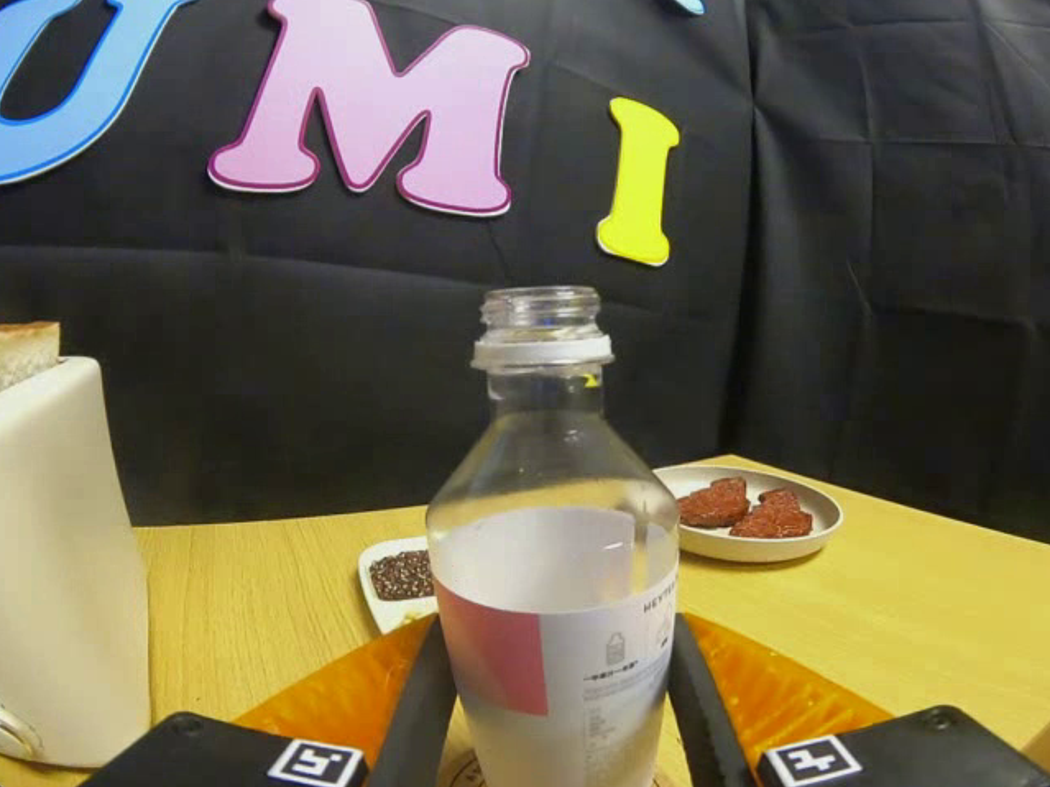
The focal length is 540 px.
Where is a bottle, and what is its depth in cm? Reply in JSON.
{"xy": [554, 580], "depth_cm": 10.2}
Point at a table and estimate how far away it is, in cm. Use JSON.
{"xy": [953, 595], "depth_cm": 32.9}
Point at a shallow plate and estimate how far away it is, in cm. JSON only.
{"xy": [755, 547], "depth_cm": 38.4}
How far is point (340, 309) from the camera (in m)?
0.504
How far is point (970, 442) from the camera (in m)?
0.834
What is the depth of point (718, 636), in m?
0.124
